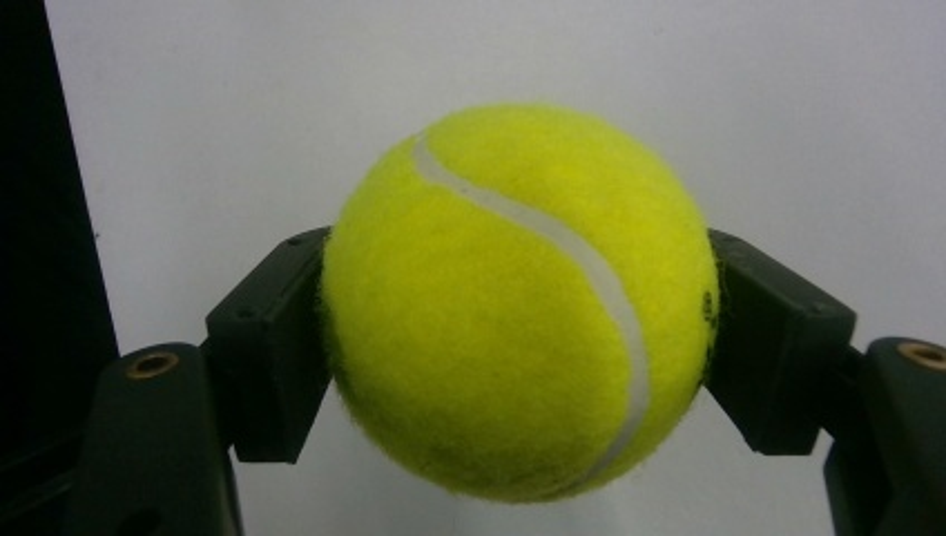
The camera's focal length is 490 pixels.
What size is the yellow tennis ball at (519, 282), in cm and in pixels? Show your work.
True span ~ 6.3 cm
Edge pixels: (519, 106), (519, 501)
Span in the image = 501 - 106 = 395 px
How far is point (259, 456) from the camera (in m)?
0.077
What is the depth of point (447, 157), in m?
0.076
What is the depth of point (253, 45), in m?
0.211
